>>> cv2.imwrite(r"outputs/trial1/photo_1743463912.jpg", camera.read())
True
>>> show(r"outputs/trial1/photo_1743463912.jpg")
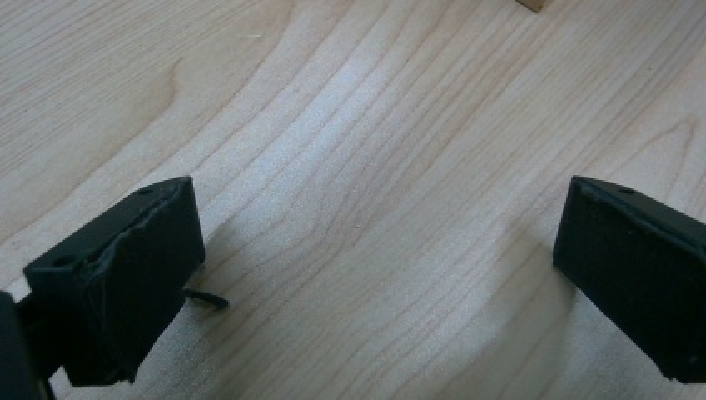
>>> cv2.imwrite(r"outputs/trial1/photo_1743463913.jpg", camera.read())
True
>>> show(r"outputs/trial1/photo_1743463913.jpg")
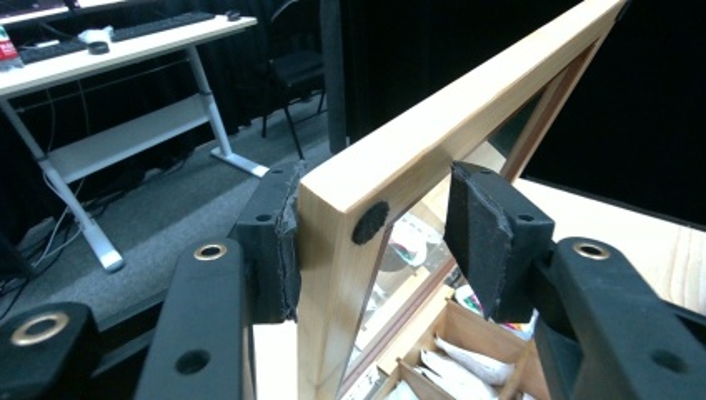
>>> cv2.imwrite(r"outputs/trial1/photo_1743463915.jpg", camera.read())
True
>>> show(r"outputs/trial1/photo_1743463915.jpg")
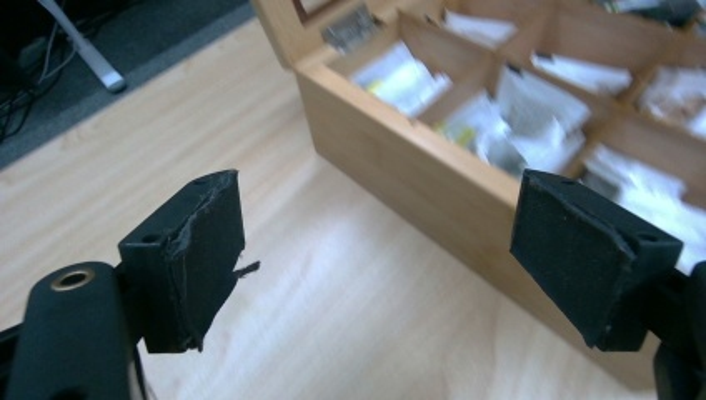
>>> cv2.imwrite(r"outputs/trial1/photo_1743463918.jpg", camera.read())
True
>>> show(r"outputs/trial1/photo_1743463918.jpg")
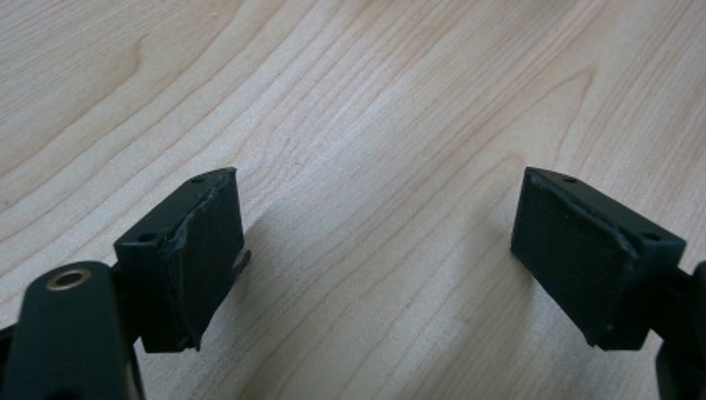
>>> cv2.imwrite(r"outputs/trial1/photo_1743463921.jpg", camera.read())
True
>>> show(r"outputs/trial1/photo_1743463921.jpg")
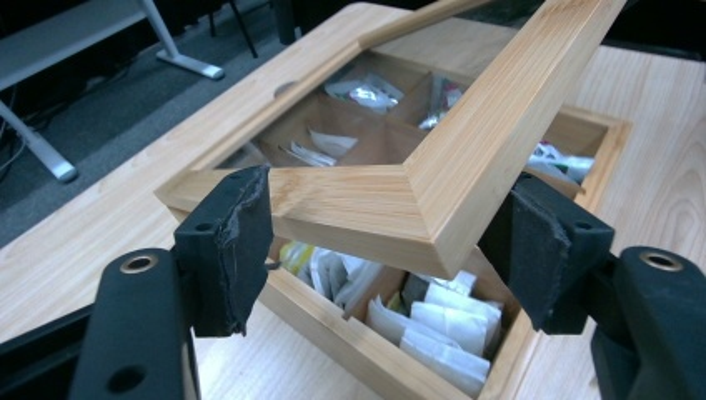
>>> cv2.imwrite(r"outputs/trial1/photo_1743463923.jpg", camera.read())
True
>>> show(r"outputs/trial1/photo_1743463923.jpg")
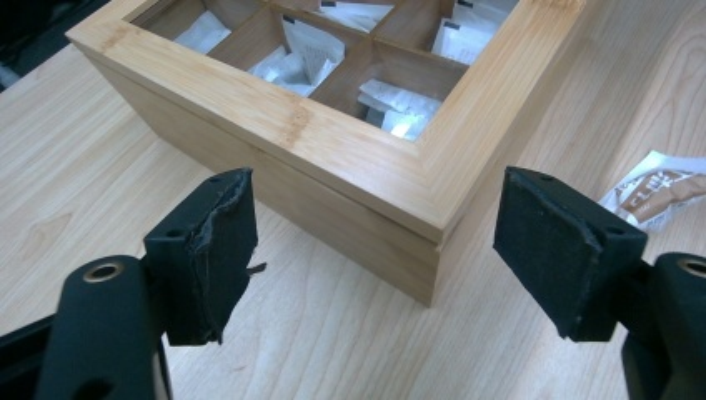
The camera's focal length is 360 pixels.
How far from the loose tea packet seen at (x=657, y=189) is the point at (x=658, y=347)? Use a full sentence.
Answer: The segment joining the point at (x=658, y=347) and the loose tea packet seen at (x=657, y=189) has a length of 13.9cm.
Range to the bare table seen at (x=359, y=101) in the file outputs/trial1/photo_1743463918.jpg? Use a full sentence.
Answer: The camera sees the bare table seen at (x=359, y=101) in the file outputs/trial1/photo_1743463918.jpg at a depth of 12.2cm.
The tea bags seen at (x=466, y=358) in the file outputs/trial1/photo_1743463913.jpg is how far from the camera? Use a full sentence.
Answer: Along the camera's viewing axis, the tea bags seen at (x=466, y=358) in the file outputs/trial1/photo_1743463913.jpg is 28.6cm out.
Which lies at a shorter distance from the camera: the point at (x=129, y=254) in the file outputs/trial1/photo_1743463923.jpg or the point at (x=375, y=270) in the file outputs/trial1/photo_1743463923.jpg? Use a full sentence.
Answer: Between the point at (x=129, y=254) in the file outputs/trial1/photo_1743463923.jpg and the point at (x=375, y=270) in the file outputs/trial1/photo_1743463923.jpg, the one that comes first in depth is the point at (x=375, y=270) in the file outputs/trial1/photo_1743463923.jpg.
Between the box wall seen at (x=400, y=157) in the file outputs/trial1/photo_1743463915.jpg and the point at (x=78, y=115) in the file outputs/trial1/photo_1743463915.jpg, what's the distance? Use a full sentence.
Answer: Between the box wall seen at (x=400, y=157) in the file outputs/trial1/photo_1743463915.jpg and the point at (x=78, y=115) in the file outputs/trial1/photo_1743463915.jpg, the distance is 159.2cm.
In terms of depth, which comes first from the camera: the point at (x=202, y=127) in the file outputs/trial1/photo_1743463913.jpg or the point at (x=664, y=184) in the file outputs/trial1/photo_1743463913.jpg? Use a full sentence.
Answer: Between the point at (x=202, y=127) in the file outputs/trial1/photo_1743463913.jpg and the point at (x=664, y=184) in the file outputs/trial1/photo_1743463913.jpg, the one that comes first in depth is the point at (x=664, y=184) in the file outputs/trial1/photo_1743463913.jpg.
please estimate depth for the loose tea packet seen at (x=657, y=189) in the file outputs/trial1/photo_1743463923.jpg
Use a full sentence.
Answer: The z-distance from the camera to the loose tea packet seen at (x=657, y=189) in the file outputs/trial1/photo_1743463923.jpg is 16.7cm.
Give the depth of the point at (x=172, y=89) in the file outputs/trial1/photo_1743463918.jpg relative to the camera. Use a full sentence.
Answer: The point at (x=172, y=89) in the file outputs/trial1/photo_1743463918.jpg appears at a camera distance of 12.4cm.
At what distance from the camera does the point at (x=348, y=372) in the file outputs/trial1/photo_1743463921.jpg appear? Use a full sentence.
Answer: The distance between the lens and the point at (x=348, y=372) in the file outputs/trial1/photo_1743463921.jpg is 23.2cm.
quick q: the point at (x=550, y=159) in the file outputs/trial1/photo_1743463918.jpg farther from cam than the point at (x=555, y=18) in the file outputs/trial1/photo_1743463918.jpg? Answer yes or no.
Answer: No
